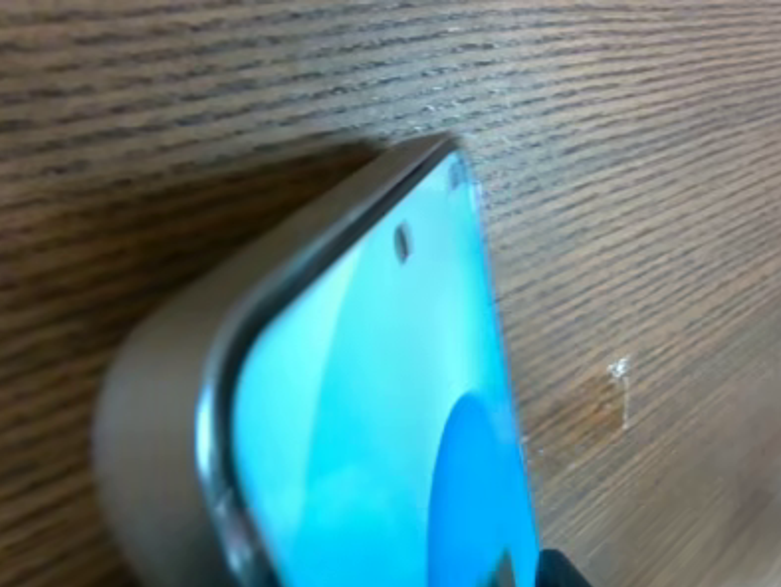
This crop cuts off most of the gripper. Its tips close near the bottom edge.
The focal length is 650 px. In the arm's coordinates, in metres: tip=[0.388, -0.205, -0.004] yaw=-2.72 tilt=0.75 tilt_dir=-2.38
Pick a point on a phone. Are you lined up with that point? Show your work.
Phone: at (314, 476)
Going straight down, the gripper lands at: (442, 585)
Error right in the image ≈ -0.029 m
Error up in the image ≈ 0.031 m
Image right, in the arm's axes = (cos(yaw), sin(yaw)) = (cos(-2.72), sin(-2.72)) = (-0.912, -0.409)
Image up, in the arm's axes = (-sin(yaw), cos(yaw)) = (0.409, -0.912)
Move = error right × image right + error up × image up = -0.029 × (-0.912, -0.409) + 0.031 × (0.409, -0.912) = (0.039, -0.016) m
Target = tip + move = (0.388, -0.205) + (0.039, -0.016) = (0.427, -0.221) m
Length of the move = √(0.039² + (-0.016)²) = 0.042 m
Lined up (within 0.02 m)? 0.042 ≥ 0.02, so no
